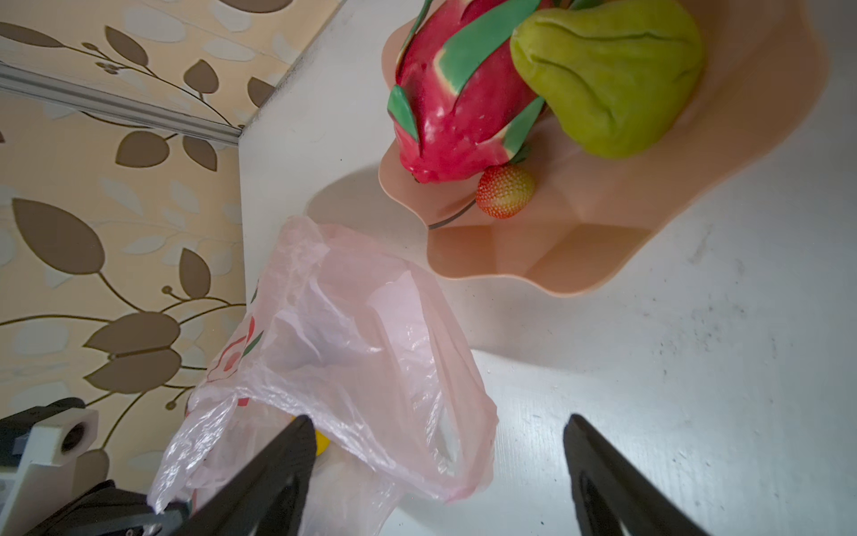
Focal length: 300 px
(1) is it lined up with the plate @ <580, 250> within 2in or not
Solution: No
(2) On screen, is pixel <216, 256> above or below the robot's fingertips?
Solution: Above
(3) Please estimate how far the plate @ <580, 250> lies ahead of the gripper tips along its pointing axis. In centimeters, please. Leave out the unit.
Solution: 9.2
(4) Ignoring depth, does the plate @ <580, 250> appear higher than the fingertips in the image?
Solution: Yes
